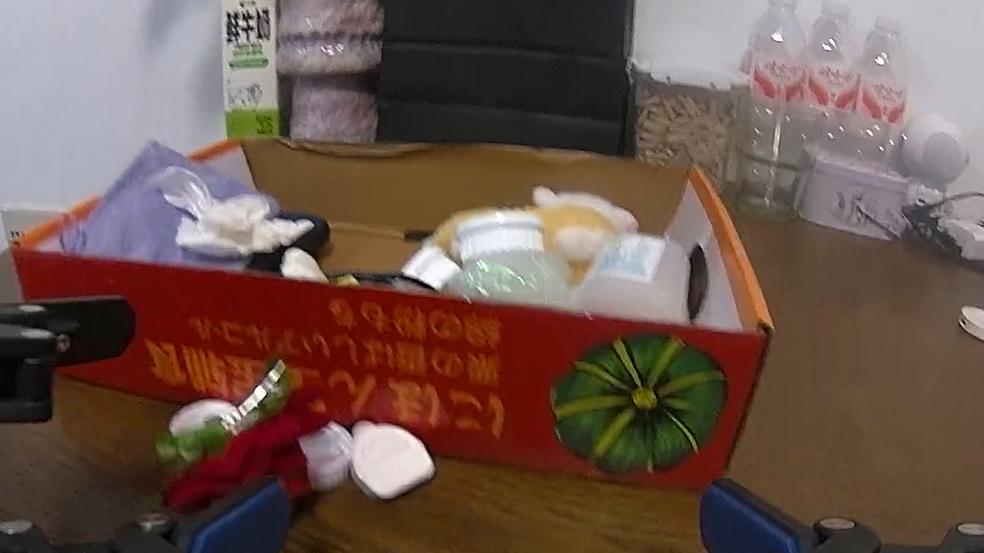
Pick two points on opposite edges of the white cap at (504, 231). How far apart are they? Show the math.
Real span ≈ 3.9 cm
Edge pixels: (456, 240), (541, 226)
Apparent span = √((541 - 456)² + (240 - 226)²) = 86 px
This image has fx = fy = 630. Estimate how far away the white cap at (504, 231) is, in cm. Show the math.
Depth = focal length × real span / apparent span = 630 × 3.9 / 86 = 28.6 cm
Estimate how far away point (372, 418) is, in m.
0.237
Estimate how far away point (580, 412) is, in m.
0.217
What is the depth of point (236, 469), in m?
0.178
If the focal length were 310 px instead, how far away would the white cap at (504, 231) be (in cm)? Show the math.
Depth = focal length × real span / apparent span = 310 × 3.9 / 86 = 14.1 cm
